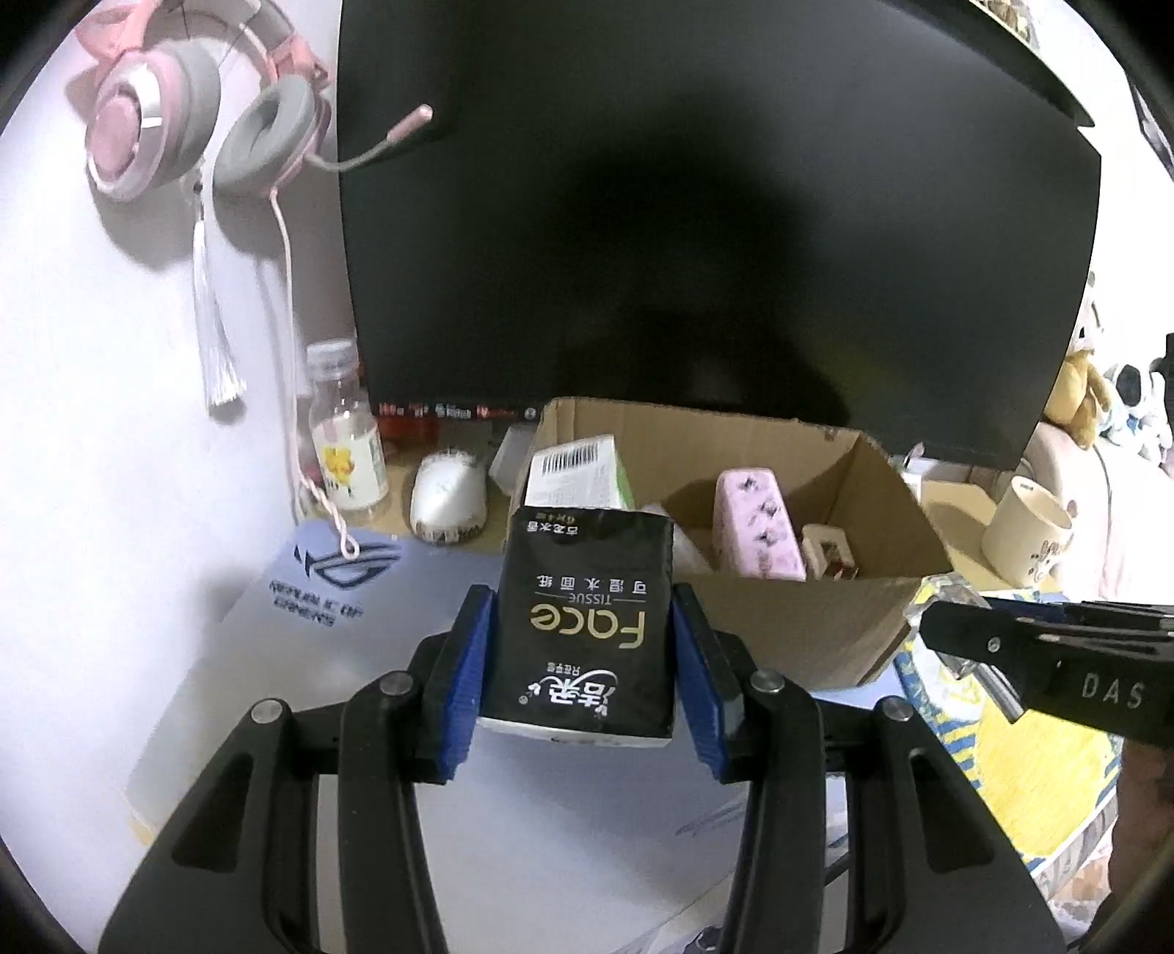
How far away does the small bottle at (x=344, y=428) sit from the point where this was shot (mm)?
308 mm.
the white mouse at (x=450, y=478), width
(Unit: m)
0.06 m.
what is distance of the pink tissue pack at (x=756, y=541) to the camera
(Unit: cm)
24 cm.
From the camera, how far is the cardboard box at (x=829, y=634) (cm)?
19 cm.
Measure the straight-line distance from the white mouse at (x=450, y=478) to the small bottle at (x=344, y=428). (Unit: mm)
93 mm.
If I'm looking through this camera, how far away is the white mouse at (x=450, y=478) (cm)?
35 cm.
